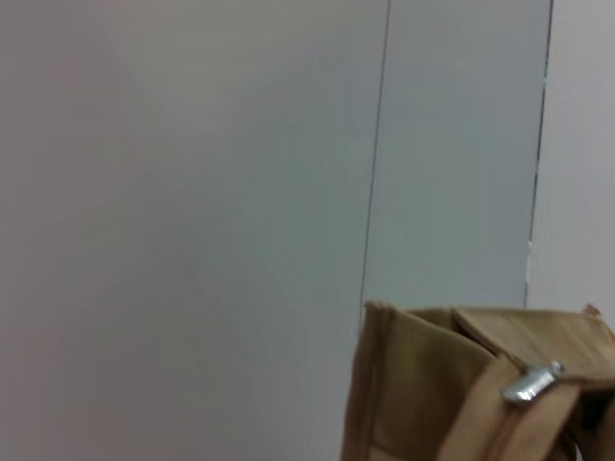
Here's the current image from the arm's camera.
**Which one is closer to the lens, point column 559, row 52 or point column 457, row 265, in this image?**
That's point column 457, row 265.

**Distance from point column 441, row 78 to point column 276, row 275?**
I get 34.0 cm.

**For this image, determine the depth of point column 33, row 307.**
The depth is 40.9 cm.

